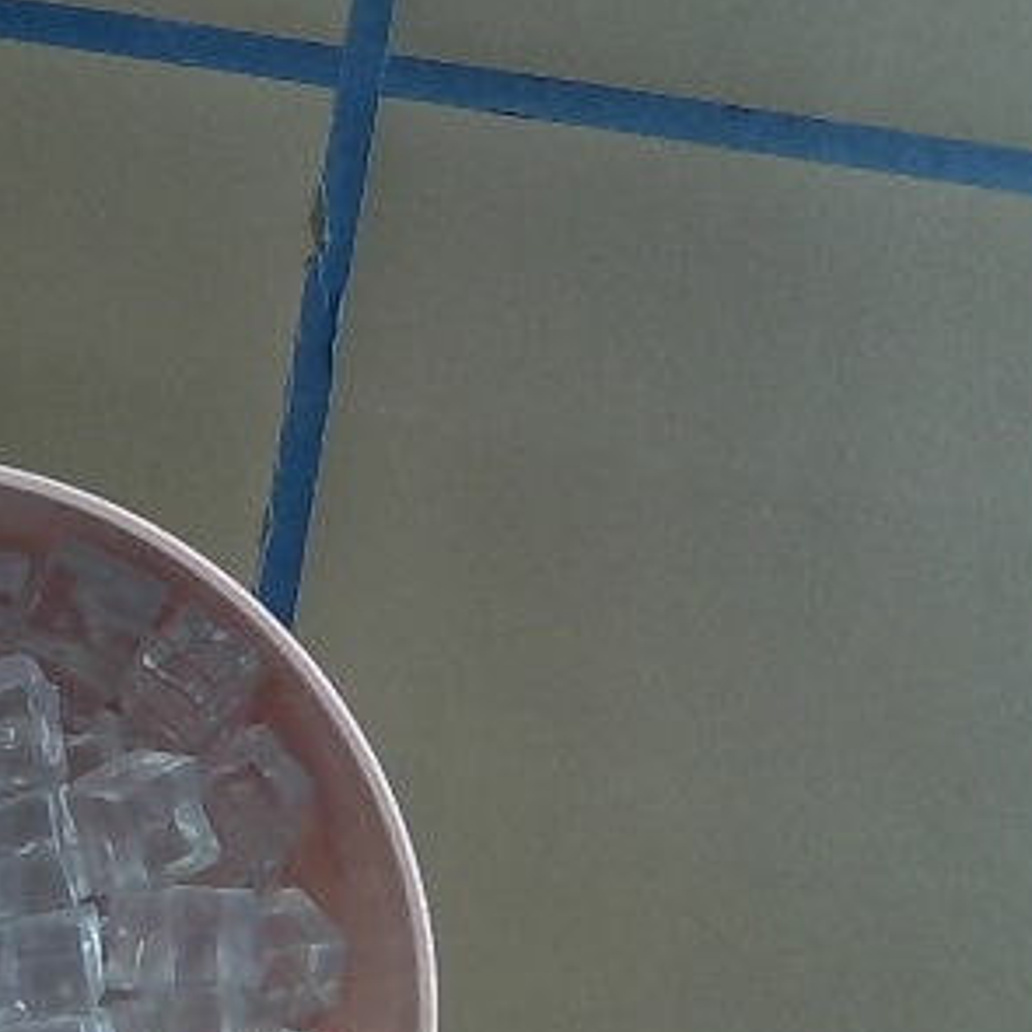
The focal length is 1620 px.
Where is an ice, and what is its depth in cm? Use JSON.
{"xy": [141, 816], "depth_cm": 33.0}
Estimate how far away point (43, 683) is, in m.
0.329
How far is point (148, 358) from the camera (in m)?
0.387
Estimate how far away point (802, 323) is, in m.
0.385
